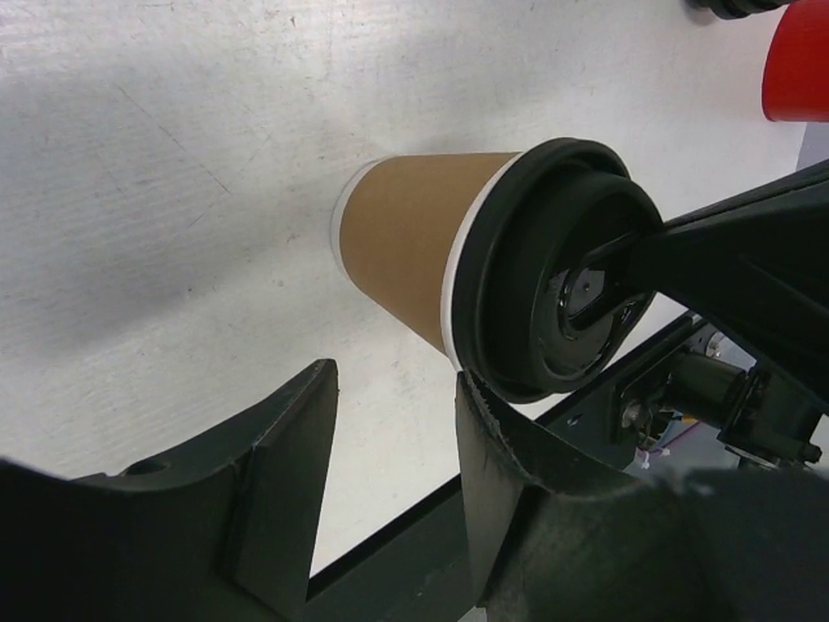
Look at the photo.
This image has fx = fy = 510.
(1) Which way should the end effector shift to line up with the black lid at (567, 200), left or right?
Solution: Should be right.
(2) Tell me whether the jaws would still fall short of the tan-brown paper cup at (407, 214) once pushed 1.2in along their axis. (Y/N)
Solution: Y.
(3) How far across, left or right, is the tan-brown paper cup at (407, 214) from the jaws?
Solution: For the tan-brown paper cup at (407, 214): 0.1in to the right.
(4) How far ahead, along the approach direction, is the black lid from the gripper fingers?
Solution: About 1.4in.
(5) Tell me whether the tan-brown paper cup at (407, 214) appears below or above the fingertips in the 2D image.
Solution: The tan-brown paper cup at (407, 214) appears above the fingertips in the 2D image.
